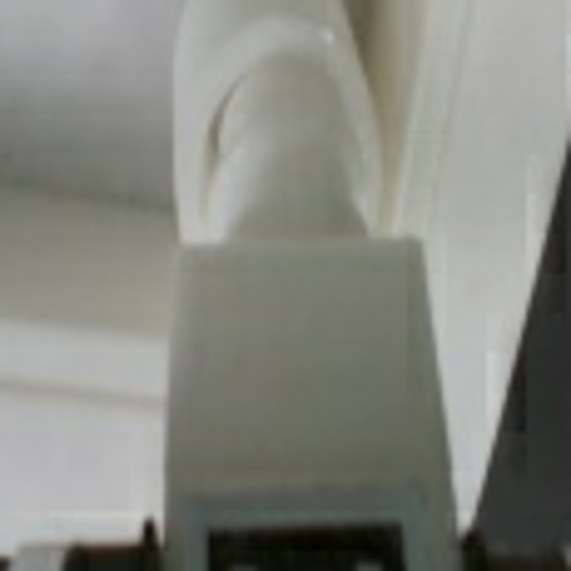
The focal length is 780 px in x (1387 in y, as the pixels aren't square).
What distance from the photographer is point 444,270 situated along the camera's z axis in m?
0.135

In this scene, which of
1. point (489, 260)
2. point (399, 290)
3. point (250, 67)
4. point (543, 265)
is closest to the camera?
point (399, 290)

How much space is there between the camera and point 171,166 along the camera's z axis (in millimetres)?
148

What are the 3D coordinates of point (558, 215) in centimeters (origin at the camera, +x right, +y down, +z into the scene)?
(5.8, -0.8, 16.8)

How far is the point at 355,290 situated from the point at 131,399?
0.061m

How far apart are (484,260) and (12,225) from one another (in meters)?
0.082

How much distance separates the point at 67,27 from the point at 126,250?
0.98 inches

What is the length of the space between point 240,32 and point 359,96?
0.064ft

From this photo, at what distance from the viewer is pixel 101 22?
0.138 meters

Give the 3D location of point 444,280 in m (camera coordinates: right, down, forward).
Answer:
(0.027, -0.001, 0.135)

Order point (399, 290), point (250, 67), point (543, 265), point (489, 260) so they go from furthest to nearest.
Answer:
1. point (543, 265)
2. point (489, 260)
3. point (250, 67)
4. point (399, 290)

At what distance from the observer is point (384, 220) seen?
0.436 ft

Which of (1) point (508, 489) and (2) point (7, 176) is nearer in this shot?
(2) point (7, 176)

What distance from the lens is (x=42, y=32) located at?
137 mm

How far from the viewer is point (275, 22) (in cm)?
11.3

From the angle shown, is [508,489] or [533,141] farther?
[508,489]

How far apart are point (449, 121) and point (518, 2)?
0.015 metres

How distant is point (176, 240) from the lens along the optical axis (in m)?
0.147

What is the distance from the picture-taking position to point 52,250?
136 mm

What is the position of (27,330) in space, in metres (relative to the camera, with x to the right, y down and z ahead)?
(-0.041, 0.004, 0.125)

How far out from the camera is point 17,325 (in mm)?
125

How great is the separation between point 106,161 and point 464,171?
2.57 inches

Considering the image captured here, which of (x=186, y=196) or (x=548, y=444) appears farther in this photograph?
(x=548, y=444)
